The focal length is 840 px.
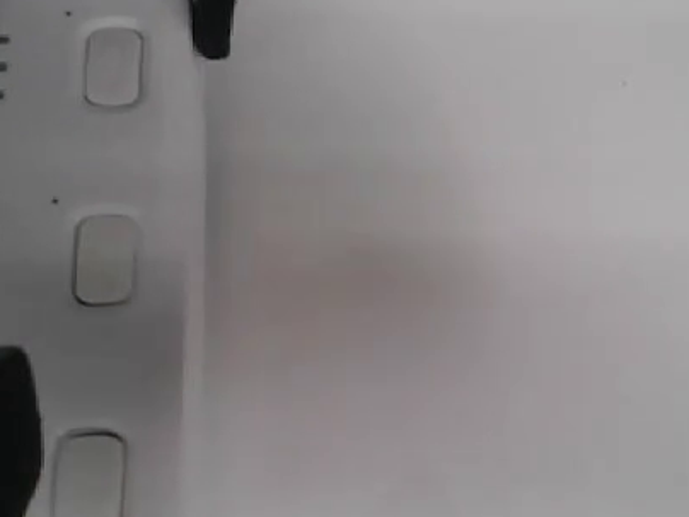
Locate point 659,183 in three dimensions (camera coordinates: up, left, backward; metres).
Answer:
(0.018, -0.077, -0.203)

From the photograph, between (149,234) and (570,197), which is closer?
(149,234)

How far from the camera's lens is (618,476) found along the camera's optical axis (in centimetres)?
18.7

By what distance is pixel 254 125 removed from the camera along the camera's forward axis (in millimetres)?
203

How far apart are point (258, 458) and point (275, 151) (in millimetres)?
71

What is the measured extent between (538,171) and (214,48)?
82mm

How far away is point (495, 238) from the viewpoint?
0.20m

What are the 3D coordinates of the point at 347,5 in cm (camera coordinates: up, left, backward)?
(6.4, -0.1, -21.1)

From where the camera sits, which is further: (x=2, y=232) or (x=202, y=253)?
(x=202, y=253)

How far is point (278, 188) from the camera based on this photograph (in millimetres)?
199

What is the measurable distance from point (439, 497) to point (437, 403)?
0.02m

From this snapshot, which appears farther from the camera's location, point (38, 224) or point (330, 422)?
point (330, 422)

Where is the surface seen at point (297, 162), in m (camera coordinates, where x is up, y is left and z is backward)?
(0.023, 0.011, -0.201)

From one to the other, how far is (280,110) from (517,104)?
5.9cm

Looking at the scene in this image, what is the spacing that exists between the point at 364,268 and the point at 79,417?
70 mm

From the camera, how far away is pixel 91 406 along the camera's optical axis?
0.16 meters

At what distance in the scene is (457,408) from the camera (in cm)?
18.9

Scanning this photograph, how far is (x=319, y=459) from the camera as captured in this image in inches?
7.32

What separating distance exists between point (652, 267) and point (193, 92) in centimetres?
11.3

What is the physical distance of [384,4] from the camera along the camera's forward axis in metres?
0.21

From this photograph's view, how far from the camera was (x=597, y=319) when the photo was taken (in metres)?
0.20
